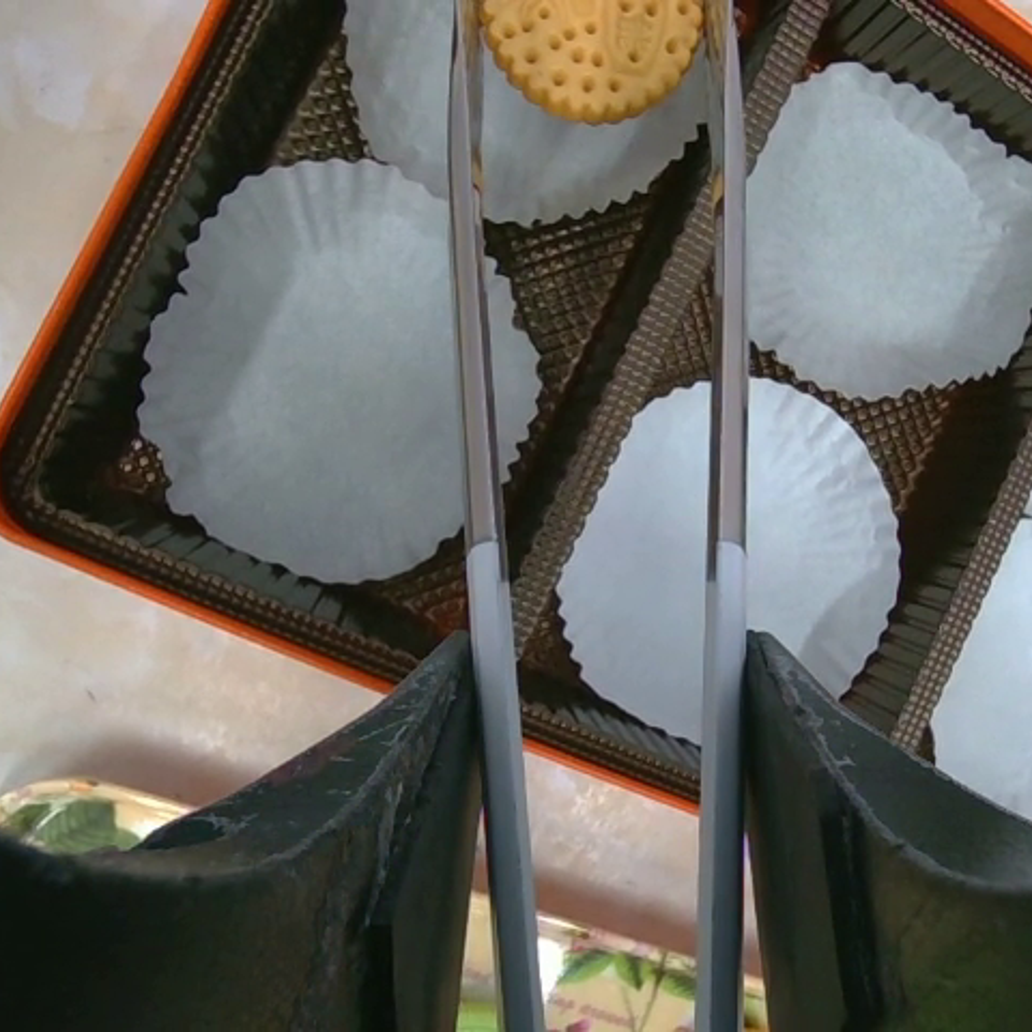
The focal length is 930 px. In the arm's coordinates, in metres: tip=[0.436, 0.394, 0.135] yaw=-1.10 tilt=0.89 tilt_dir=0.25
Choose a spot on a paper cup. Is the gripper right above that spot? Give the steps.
Paper cup: at (297, 418)
Spot straight below the gripper: (549, 610)
Error right in the image ~ -0.056 m
Error up in the image ~ 0.044 m
Image right, in the arm's axes = (cos(yaw), sin(yaw)) = (cos(-1.10), sin(-1.10)) = (0.454, -0.891)
Image up, in the arm's axes = (-sin(yaw), cos(yaw)) = (0.891, 0.454)
Move = error right * image right + error up * image up = -0.056 * (0.454, -0.891) + 0.044 * (0.891, 0.454) = (0.014, 0.070) m
Goal = tip + move = (0.436, 0.394) + (0.014, 0.070) = (0.450, 0.464) m
Distance to move = sqrt(0.014**2 + 0.070**2) = 0.071 m
Lined up (within 0.02 m)? 0.071 >= 0.02, so no
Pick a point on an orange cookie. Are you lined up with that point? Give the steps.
Orange cookie: at (594, 54)
Spot straight below the gripper: (549, 610)
Error right in the image ~ 0.005 m
Error up in the image ~ 0.118 m
Image right, in the arm's axes = (cos(yaw), sin(yaw)) = (cos(-1.10), sin(-1.10)) = (0.454, -0.891)
Image up, in the arm's axes = (-sin(yaw), cos(yaw)) = (0.891, 0.454)
Move = error right * image right + error up * image up = 0.005 * (0.454, -0.891) + 0.118 * (0.891, 0.454) = (0.107, 0.049) m
Goal = tip + move = (0.436, 0.394) + (0.107, 0.049) = (0.543, 0.443) m
Distance to move = sqrt(0.107**2 + 0.049**2) = 0.118 m
Lined up (within 0.02 m)? 0.118 >= 0.02, so no
